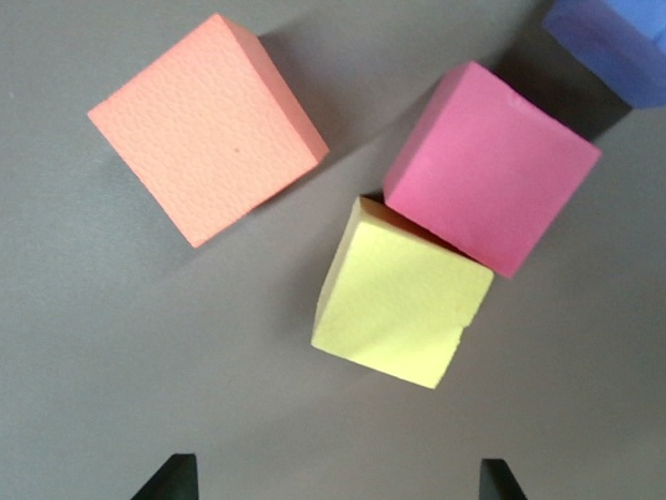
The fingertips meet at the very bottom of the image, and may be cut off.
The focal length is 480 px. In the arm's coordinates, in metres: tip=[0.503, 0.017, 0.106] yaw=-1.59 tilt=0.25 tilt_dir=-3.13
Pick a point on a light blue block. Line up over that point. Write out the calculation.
Light blue block: at (664, 52)
Where the gripper would land: (348, 345)
Error right in the picture: about 0.116 m
Error up in the picture: about 0.138 m
Picture right, in the arm's axes = (cos(yaw), sin(yaw)) = (cos(-1.59), sin(-1.59)) = (-0.019, -1.000)
Picture up, in the arm's axes = (-sin(yaw), cos(yaw)) = (1.000, -0.019)
Move = error right * picture right + error up * picture up = 0.116 * (-0.019, -1.000) + 0.138 * (1.000, -0.019) = (0.136, -0.119) m
New position = tip + move = (0.503, 0.017) + (0.136, -0.119) = (0.639, -0.102) m
Distance to move = sqrt(0.136^2 + (-0.119)^2) = 0.181 m
Already lined up (within 0.02 m)? 0.181 >= 0.02, so no
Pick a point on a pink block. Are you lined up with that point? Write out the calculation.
Pink block: at (484, 172)
Where the gripper would land: (348, 345)
Error right in the picture: about 0.056 m
Error up in the picture: about 0.098 m
Picture right, in the arm's axes = (cos(yaw), sin(yaw)) = (cos(-1.59), sin(-1.59)) = (-0.019, -1.000)
Picture up, in the arm's axes = (-sin(yaw), cos(yaw)) = (1.000, -0.019)
Move = error right * picture right + error up * picture up = 0.056 * (-0.019, -1.000) + 0.098 * (1.000, -0.019) = (0.097, -0.058) m
New position = tip + move = (0.503, 0.017) + (0.097, -0.058) = (0.600, -0.041) m
Distance to move = sqrt(0.097^2 + (-0.058)^2) = 0.113 m
Lined up (within 0.02 m)? 0.113 >= 0.02, so no
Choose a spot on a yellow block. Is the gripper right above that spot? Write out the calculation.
Yellow block: at (399, 300)
Where the gripper would land: (348, 345)
Error right in the picture: about 0.024 m
Error up in the picture: about 0.048 m
Picture right, in the arm's axes = (cos(yaw), sin(yaw)) = (cos(-1.59), sin(-1.59)) = (-0.019, -1.000)
Picture up, in the arm's axes = (-sin(yaw), cos(yaw)) = (1.000, -0.019)
Move = error right * picture right + error up * picture up = 0.024 * (-0.019, -1.000) + 0.048 * (1.000, -0.019) = (0.048, -0.025) m
New position = tip + move = (0.503, 0.017) + (0.048, -0.025) = (0.551, -0.008) m
Distance to move = sqrt(0.048^2 + (-0.025)^2) = 0.054 m
Lined up (within 0.02 m)? 0.054 >= 0.02, so no
